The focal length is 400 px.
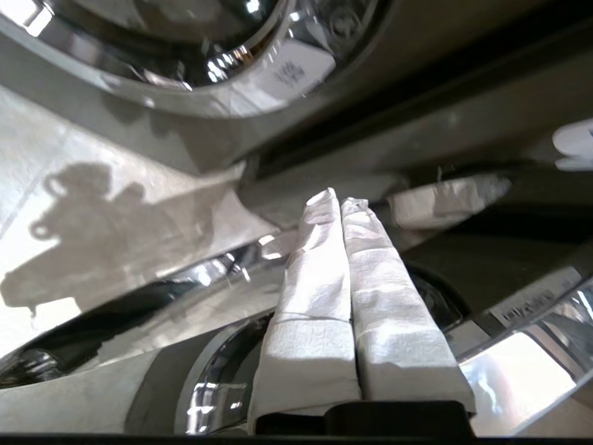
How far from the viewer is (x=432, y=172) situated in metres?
0.50

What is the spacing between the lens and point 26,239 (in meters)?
0.75

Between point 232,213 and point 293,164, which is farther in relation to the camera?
point 232,213

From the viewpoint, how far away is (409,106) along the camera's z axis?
17.81 inches

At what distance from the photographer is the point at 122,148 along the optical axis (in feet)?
2.76

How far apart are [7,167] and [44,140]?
8.1 cm

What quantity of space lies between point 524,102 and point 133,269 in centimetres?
75.0

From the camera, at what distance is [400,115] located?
0.47m

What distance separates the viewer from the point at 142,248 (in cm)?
84.6

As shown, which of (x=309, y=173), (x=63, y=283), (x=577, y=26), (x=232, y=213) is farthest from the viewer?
(x=232, y=213)

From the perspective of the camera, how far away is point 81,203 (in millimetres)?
798

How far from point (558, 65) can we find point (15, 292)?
0.86m

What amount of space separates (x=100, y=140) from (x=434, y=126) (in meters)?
0.67

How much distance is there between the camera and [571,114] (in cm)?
34.1

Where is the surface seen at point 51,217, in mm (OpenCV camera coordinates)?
(-467, -9, 771)

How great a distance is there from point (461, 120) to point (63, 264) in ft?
2.41

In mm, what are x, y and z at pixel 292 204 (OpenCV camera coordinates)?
(-9, -36, 795)

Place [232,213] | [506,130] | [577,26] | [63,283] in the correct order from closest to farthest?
[577,26], [506,130], [63,283], [232,213]

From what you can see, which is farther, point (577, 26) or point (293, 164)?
point (293, 164)

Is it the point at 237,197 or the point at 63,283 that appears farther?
the point at 237,197

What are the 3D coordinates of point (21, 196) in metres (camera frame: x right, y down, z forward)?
(-0.511, -0.047, 0.750)

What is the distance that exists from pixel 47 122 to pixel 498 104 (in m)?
0.79

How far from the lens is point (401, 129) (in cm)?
46.8
